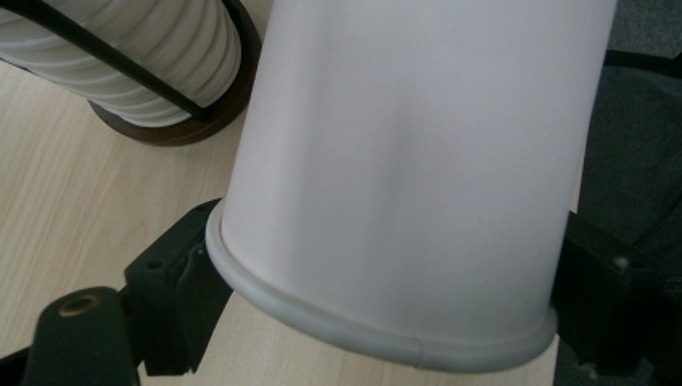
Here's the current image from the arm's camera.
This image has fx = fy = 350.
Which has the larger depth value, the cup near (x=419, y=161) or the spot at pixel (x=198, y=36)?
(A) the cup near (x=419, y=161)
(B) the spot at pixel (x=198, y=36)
(B)
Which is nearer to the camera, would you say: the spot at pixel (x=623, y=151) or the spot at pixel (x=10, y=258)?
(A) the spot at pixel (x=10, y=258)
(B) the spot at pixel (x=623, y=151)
(A)
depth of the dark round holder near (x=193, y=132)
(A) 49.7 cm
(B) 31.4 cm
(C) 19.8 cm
(C)
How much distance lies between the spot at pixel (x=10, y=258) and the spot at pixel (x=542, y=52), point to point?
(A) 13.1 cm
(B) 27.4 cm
(B)
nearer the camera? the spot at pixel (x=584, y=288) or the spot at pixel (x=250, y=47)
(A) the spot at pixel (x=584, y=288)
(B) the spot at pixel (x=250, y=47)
(A)
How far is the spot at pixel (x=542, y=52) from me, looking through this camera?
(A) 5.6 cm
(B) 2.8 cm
(A)
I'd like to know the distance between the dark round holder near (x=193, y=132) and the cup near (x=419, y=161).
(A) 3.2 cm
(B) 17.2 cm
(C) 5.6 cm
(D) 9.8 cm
(B)
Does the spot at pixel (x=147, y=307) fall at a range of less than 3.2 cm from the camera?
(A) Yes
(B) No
(B)
